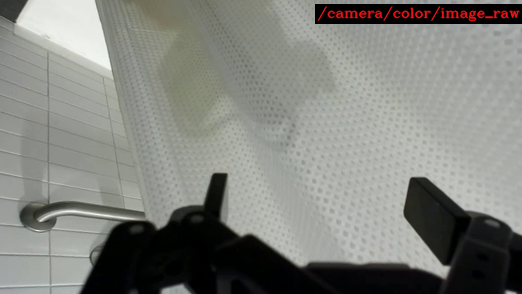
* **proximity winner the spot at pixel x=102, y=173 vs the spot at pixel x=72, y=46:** The spot at pixel x=102, y=173
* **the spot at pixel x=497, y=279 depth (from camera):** 82 mm
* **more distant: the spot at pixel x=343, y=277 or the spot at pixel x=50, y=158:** The spot at pixel x=50, y=158
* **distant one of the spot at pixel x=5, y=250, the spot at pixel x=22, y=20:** The spot at pixel x=22, y=20
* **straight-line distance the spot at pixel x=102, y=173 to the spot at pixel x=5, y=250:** 378 mm
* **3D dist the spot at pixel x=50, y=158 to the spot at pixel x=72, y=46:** 655 mm
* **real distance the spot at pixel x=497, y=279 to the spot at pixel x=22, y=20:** 1659 mm
